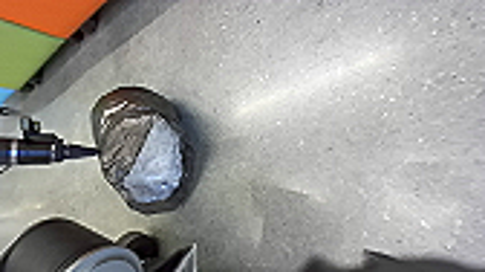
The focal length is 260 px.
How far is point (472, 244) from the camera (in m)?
0.413
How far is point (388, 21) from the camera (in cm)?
50.9
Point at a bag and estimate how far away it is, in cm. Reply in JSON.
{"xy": [122, 146], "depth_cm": 61.2}
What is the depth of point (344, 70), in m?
0.548
